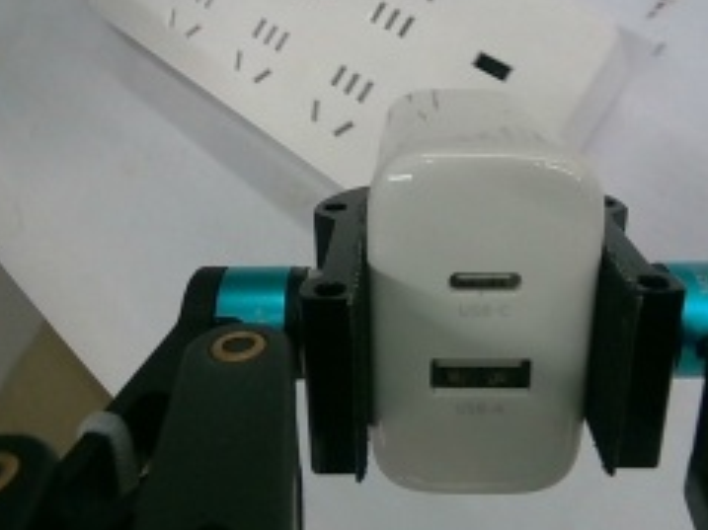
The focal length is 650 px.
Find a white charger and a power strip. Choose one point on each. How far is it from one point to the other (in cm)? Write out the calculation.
White charger: at (487, 214), depth ≈ 8.2 cm
Power strip: at (321, 16), depth ≈ 22.7 cm
Difference in the image plane ≈ 7.7 cm
Depth difference = 22.7 − 8.2 = 14.5 cm
Straight-line distance = √(difference in the image plane² + depth difference²) = √(7.7² + 14.5²) = 16.4 cm
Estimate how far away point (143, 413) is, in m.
0.071
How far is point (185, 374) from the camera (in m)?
0.066
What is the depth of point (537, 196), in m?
0.081
